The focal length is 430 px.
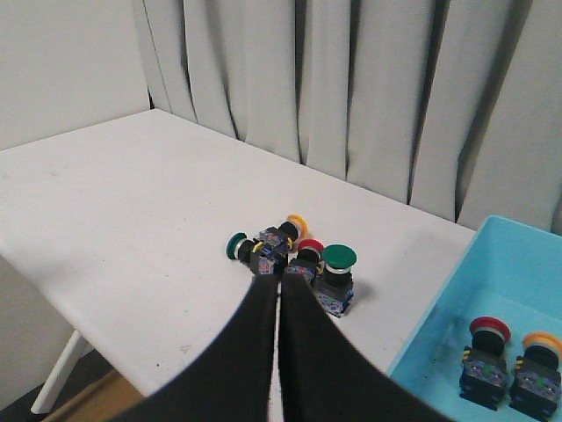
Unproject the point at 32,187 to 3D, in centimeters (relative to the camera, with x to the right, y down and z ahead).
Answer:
(-40.7, -2.1, 72.1)

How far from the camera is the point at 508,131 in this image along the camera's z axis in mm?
543

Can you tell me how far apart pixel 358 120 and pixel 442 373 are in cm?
40.6

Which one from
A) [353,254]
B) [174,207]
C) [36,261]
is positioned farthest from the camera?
[174,207]

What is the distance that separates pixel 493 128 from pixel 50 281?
0.584 m

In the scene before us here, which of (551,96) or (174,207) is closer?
(551,96)

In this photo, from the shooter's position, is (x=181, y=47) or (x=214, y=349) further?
(x=181, y=47)

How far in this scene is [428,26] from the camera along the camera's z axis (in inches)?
22.24

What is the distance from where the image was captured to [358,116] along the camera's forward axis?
698 mm

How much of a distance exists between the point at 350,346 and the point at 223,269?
1.622ft

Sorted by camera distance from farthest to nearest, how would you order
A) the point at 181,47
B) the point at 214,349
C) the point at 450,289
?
the point at 181,47
the point at 450,289
the point at 214,349

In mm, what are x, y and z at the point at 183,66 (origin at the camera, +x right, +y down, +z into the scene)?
(-199, -284, 920)

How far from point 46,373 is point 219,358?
1180 mm

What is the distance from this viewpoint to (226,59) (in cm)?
84.5

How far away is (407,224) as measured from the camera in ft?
2.162

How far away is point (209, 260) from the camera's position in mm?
575

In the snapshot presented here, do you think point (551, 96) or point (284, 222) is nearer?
point (551, 96)

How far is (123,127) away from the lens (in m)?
0.946

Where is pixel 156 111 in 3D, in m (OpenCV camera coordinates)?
(-0.289, -0.213, 1.034)

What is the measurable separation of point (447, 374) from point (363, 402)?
1.382 ft

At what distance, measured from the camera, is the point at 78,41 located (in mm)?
864

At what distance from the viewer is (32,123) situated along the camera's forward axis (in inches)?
33.65

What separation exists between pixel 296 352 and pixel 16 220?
0.687m
